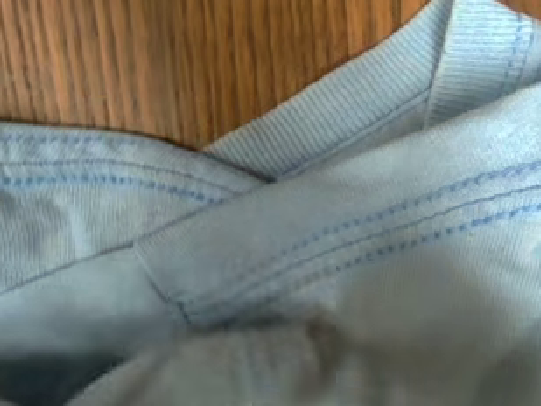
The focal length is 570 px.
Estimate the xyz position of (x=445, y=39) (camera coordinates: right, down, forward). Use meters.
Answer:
(0.039, -0.036, 0.123)

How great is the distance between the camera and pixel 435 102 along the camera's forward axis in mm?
126

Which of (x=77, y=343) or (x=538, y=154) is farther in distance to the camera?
(x=77, y=343)

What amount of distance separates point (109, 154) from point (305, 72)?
47mm

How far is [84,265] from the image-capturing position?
12.6cm

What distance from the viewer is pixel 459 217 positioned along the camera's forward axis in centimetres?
11.0

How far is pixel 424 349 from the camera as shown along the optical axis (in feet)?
0.379

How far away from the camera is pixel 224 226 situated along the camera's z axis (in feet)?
0.406

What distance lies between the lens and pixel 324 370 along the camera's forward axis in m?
0.121

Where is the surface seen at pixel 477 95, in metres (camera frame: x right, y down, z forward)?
(0.046, -0.024, 0.122)

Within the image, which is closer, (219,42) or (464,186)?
(464,186)

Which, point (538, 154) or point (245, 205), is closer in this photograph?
point (538, 154)

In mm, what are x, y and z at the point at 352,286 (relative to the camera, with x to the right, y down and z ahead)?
(18, 18, 120)

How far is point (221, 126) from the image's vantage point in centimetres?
13.4

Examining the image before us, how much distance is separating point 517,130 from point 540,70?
0.071 feet

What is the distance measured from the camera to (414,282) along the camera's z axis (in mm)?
115

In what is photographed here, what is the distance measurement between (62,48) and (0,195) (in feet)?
0.115

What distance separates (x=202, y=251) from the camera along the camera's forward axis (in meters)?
0.124

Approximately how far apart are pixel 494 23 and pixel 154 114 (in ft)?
0.254

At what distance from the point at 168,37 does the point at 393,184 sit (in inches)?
2.38
